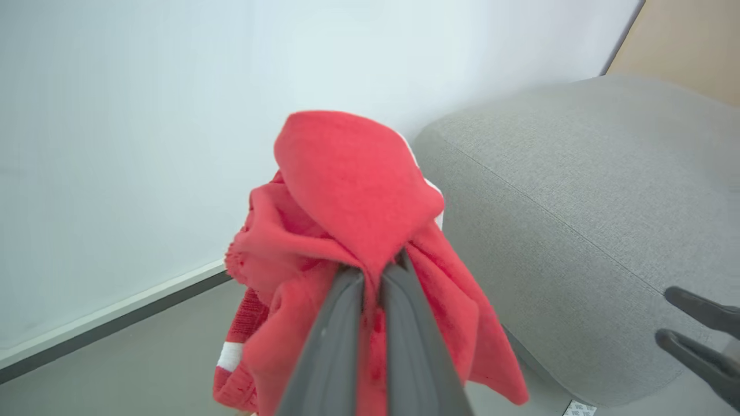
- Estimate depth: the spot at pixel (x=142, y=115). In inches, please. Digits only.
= 13.9
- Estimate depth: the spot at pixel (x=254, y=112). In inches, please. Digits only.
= 17.3
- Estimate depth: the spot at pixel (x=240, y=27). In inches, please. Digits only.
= 14.2
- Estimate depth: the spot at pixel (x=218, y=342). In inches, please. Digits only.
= 20.4
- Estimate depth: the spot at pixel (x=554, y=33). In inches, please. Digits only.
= 32.7
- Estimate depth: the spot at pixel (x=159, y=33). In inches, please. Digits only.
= 12.4
